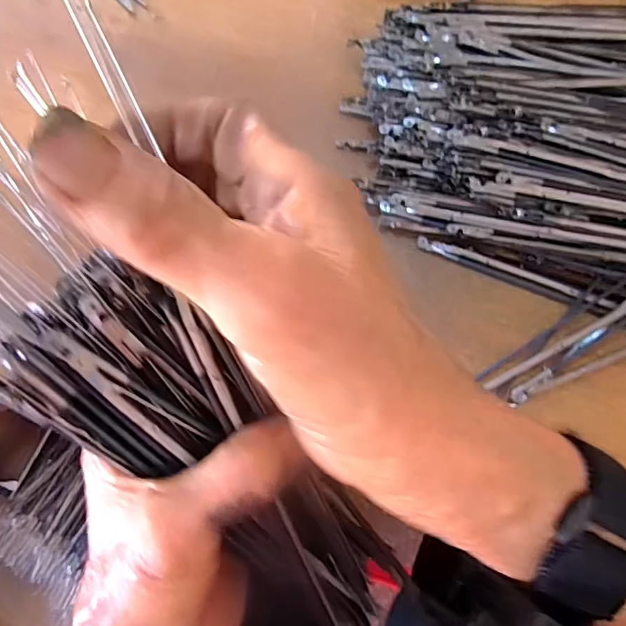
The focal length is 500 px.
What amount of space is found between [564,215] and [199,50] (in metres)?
0.285

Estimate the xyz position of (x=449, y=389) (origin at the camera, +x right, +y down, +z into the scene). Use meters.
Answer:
(0.033, 0.018, 0.123)

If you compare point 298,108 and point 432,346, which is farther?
point 298,108

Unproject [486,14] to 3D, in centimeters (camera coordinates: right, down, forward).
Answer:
(12.4, -21.5, 35.4)

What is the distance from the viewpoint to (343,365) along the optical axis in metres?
0.113

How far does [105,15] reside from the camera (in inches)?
14.88

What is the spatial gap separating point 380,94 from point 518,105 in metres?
0.088

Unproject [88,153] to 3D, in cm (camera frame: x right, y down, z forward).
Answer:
(-4.6, -3.2, 9.7)

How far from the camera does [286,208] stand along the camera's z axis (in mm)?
132

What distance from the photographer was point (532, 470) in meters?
0.125

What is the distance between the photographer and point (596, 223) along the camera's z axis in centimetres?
31.2

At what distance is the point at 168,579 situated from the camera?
155 millimetres

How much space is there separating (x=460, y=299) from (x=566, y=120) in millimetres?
127

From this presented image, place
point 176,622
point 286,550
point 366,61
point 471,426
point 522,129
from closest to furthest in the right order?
1. point 471,426
2. point 176,622
3. point 286,550
4. point 522,129
5. point 366,61

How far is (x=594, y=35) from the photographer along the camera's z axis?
365mm

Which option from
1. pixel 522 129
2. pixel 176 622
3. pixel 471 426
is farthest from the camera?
pixel 522 129

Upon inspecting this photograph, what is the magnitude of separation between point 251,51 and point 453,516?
1.165 ft

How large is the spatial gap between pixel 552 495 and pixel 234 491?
0.090 m

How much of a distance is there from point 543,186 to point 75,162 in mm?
287

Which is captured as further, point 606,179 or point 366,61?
point 366,61

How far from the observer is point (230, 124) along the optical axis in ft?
0.493

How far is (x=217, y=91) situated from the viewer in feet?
1.163

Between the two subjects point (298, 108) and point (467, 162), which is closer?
point (467, 162)
